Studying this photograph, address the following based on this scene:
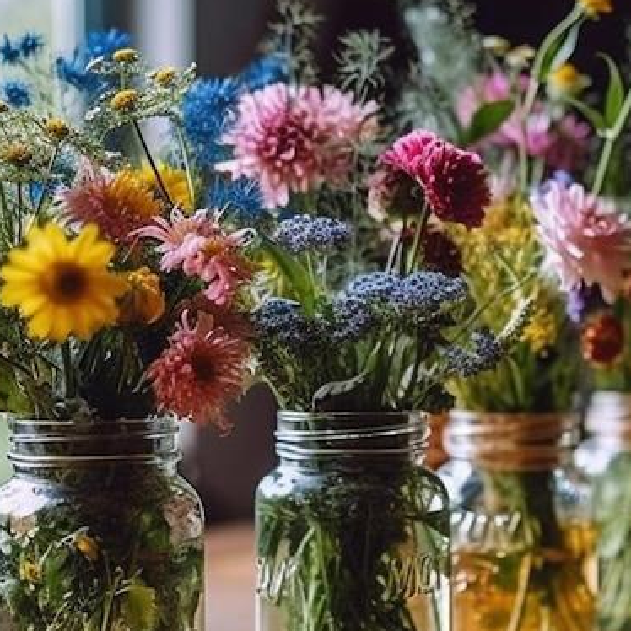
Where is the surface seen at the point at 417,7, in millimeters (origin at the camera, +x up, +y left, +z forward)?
(268, -89, 1453)

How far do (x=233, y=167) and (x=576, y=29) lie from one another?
330 mm

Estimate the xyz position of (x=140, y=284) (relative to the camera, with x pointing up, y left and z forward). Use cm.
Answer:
(2, 9, 87)

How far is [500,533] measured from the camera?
1.18m

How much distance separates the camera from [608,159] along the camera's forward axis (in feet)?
3.99

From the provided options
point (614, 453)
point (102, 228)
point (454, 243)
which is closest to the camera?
point (102, 228)

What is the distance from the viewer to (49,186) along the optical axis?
917 millimetres

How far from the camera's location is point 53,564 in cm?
88

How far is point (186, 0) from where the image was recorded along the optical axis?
246 cm

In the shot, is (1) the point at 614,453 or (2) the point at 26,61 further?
(1) the point at 614,453

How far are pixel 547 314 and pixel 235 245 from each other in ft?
1.14

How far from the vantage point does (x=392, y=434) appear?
39.2 inches

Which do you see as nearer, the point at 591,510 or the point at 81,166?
the point at 81,166

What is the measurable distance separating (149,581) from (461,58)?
0.57 m

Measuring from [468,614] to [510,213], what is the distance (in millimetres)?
288

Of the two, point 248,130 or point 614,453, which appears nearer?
point 248,130

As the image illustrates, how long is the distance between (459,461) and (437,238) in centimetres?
22

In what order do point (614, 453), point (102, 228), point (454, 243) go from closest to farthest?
1. point (102, 228)
2. point (454, 243)
3. point (614, 453)

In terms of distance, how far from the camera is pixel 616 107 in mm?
1184

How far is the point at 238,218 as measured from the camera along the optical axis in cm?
100

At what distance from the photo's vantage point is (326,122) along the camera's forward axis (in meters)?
1.02

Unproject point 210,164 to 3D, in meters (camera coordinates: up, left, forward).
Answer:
(0.09, 0.06, 1.02)

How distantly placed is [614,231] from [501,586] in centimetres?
27
